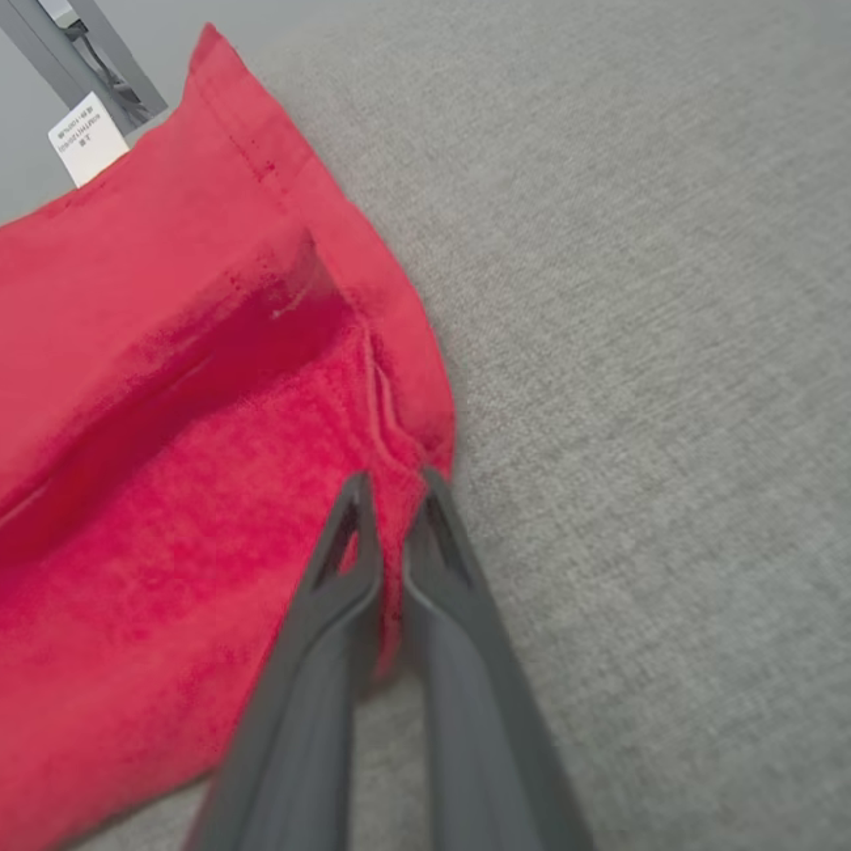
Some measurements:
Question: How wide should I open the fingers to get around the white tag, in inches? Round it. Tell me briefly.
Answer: Best guess: 1 inch.

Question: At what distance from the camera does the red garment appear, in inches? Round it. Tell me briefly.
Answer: Roughly 5 inches.

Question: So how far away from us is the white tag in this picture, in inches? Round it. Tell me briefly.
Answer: Looks like 10 inches.

